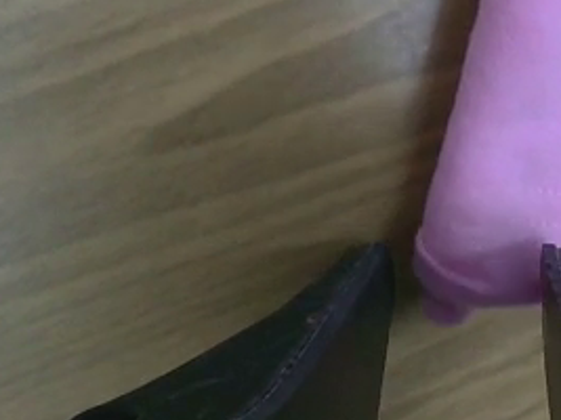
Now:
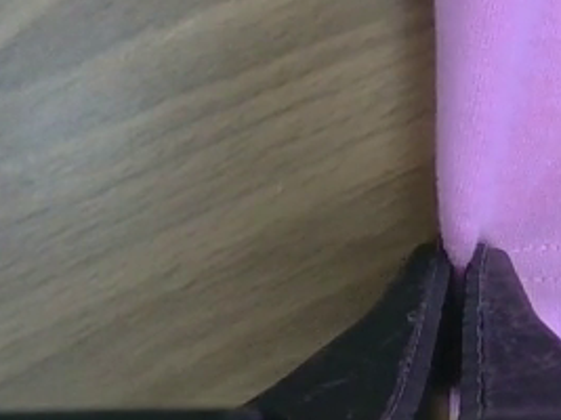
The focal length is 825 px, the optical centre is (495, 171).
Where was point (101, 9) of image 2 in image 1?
[290, 79]
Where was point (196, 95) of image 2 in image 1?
[353, 161]
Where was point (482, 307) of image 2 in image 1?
on the gripper
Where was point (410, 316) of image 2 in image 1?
on the gripper
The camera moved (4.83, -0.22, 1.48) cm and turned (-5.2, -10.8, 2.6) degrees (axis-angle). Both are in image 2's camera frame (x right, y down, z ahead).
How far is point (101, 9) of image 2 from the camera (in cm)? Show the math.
In image 1: (290, 79)
Lens distortion: small
With the camera's turn undone = (290, 79) rotated by (5.2, 10.8, -2.6) degrees = (442, 12)
Shift in x = 442 - 101 = 341 px
Pixels from centre = 442 - 495 = -53 px
Depth = (focal length * move right - pixels from centre * move ahead) / shift = (825 * 4.83 - (-53) * 1.48) / 341 = (3984.75 - (-78.44)) / 341 = 4063.19 / 341 = 11.9 cm
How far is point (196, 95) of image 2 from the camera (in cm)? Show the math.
In image 1: (353, 161)
Lens distortion: small
With the camera's turn undone = (353, 161) rotated by (5.2, 10.8, -2.6) degrees = (508, 89)
Shift in x = 508 - 196 = 312 px
Pixels from centre = 508 - 495 = 13 px
Depth = (focal length * move right - pixels from centre * move ahead) / shift = (825 * 4.83 - 13 * 1.48) / 312 = (3984.75 - 19.24) / 312 = 3965.51 / 312 = 12.7 cm
